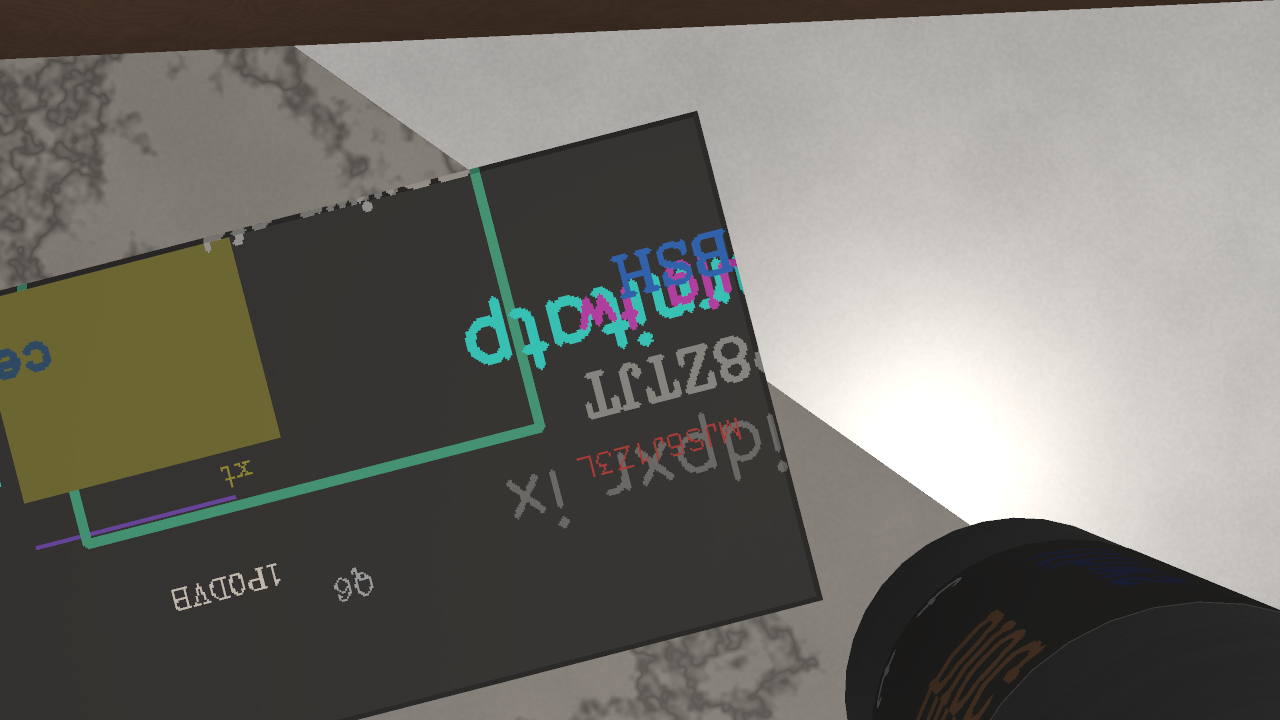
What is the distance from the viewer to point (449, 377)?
27.2 cm

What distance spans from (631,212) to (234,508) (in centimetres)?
6.6

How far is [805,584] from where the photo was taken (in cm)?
27.2

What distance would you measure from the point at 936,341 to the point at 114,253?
0.14 meters

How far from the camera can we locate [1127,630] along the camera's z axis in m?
0.22

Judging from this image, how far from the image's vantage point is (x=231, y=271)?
272mm

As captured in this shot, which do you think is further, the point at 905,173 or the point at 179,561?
the point at 905,173

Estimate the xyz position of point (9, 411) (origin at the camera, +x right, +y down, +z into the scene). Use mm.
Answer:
(-85, 7, 272)

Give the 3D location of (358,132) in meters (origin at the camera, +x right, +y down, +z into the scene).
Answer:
(-0.048, -0.039, 0.348)

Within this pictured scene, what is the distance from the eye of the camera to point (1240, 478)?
1.135 ft

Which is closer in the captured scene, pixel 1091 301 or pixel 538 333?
pixel 538 333

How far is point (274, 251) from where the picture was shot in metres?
0.27

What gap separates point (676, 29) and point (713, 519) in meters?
0.11

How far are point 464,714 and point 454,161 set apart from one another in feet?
0.31

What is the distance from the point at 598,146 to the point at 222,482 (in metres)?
0.07

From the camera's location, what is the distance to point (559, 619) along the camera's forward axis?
0.892 ft

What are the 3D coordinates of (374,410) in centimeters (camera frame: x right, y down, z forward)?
(-3.6, 0.7, 27.2)

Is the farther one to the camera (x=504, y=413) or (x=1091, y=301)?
(x=1091, y=301)

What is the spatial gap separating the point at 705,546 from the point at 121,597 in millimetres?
79

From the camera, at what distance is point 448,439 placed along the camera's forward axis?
272 millimetres

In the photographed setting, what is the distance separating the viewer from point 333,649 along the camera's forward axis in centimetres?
27.2
